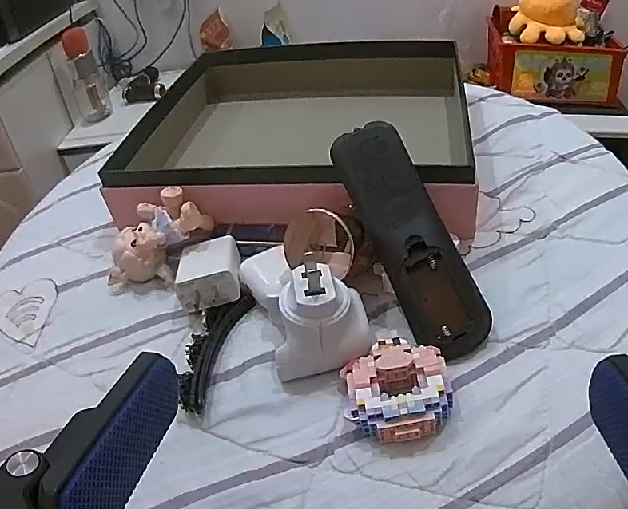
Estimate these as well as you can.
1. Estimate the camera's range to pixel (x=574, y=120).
39.6 inches
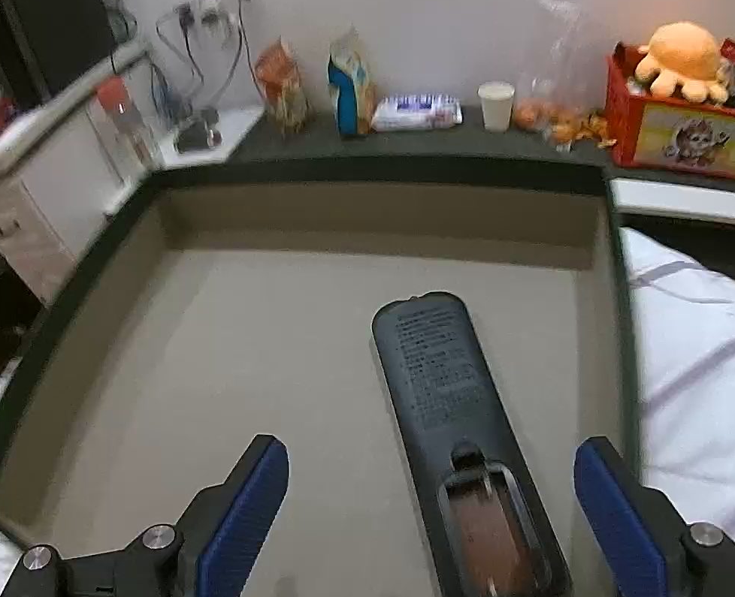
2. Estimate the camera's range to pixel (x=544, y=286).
8.9 inches
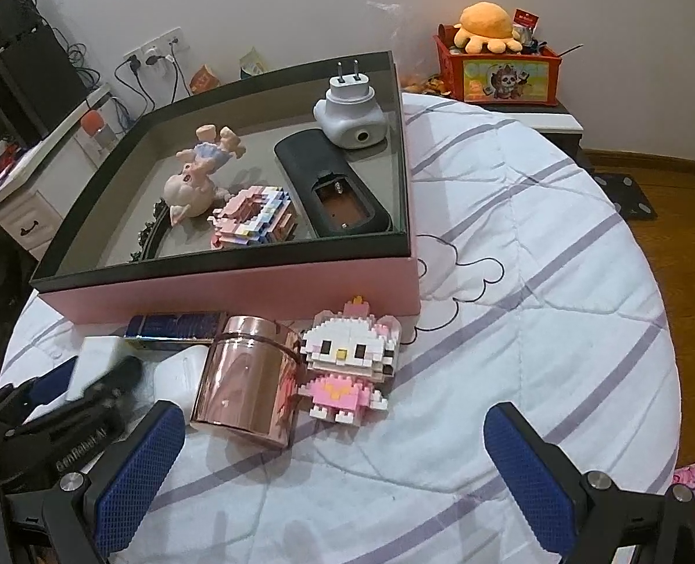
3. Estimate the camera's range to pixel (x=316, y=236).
9.0 inches
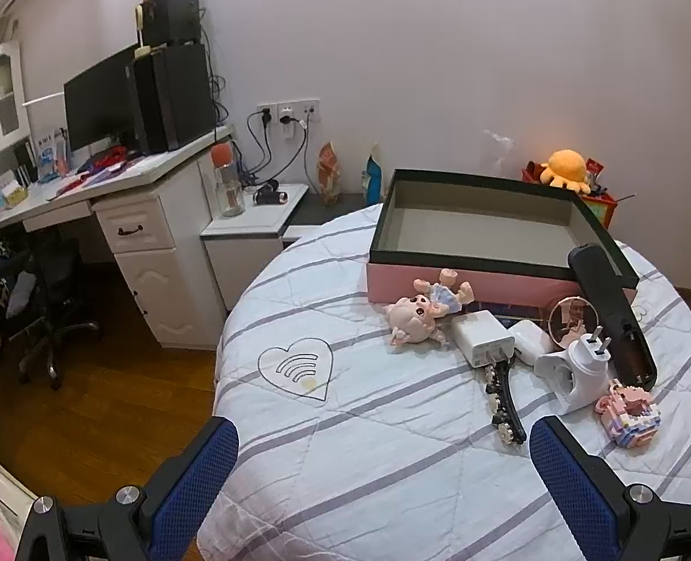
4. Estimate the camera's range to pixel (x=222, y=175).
44.0 inches
